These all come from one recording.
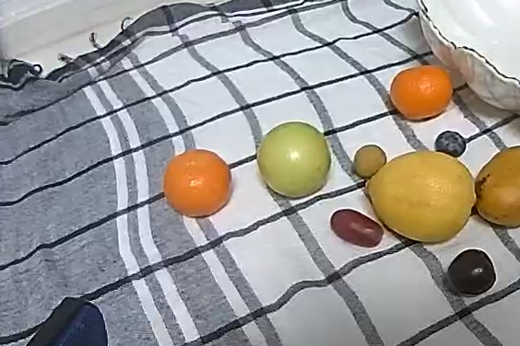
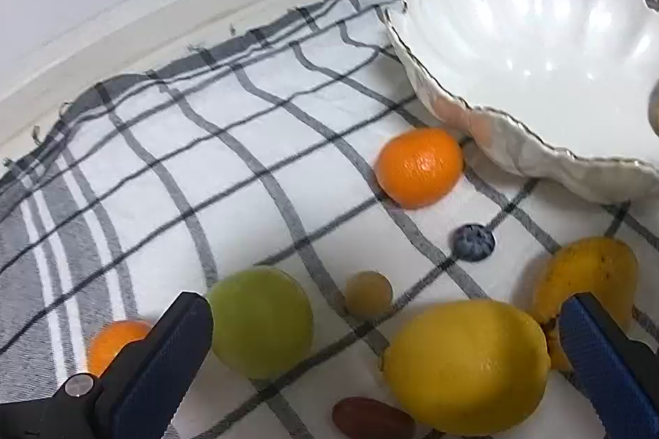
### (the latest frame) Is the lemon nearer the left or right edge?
right

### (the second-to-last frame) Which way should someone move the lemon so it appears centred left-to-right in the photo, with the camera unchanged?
left

